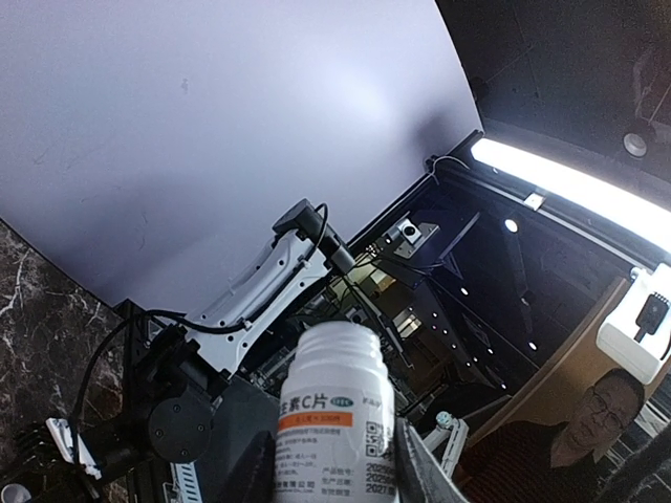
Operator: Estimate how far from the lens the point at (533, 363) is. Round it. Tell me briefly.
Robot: The camera is separated from the point at (533, 363) by 184 inches.
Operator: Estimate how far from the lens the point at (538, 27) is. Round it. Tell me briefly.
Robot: The camera is separated from the point at (538, 27) by 77 inches.
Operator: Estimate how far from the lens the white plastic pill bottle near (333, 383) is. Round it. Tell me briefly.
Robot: The camera is separated from the white plastic pill bottle near (333, 383) by 3 inches.
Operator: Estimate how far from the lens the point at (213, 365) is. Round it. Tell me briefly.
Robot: The camera is separated from the point at (213, 365) by 14 inches.
